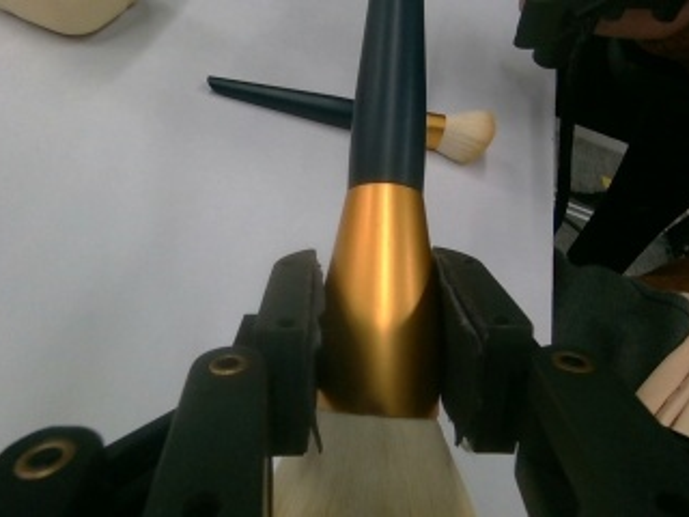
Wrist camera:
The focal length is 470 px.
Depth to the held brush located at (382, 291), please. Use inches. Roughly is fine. 3 in
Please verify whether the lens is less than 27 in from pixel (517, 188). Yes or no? Yes
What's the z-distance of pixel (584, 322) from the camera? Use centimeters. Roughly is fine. 34 cm
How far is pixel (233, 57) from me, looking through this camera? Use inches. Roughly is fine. 12 in
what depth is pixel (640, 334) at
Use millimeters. 321 mm
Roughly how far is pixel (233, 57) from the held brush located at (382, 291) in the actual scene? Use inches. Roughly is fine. 11 in
